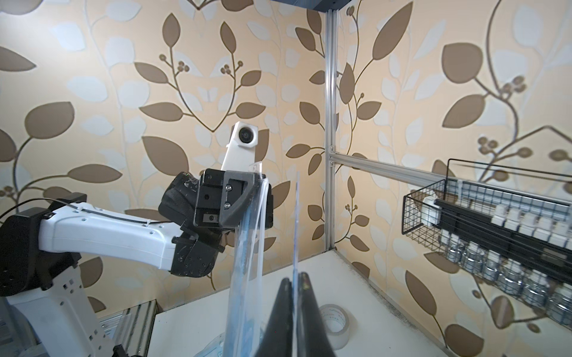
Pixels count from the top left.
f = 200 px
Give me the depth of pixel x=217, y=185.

Approximately 25.5 cm.

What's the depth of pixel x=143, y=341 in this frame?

Approximately 58.5 cm.

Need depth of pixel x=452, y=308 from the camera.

Approximately 51.1 cm.

